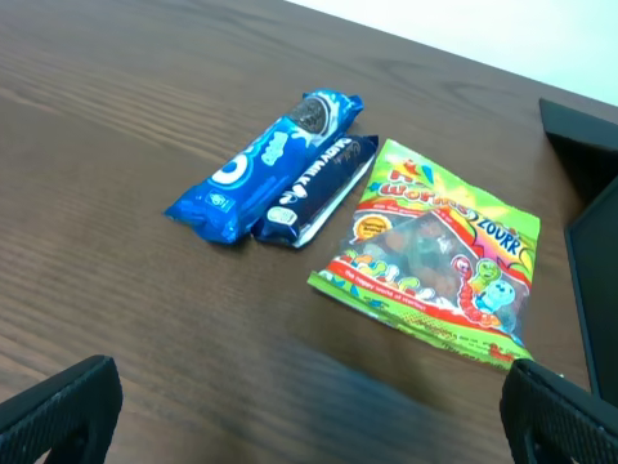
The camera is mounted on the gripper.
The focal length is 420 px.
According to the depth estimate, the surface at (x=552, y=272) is 32 centimeters from the camera.
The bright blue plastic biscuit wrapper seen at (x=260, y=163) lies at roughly 27 centimeters from the camera.
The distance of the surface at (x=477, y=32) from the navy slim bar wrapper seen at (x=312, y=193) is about 43 centimeters.
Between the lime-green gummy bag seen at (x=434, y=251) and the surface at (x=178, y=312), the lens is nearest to the surface at (x=178, y=312).
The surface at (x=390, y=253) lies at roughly 27 centimeters from the camera.
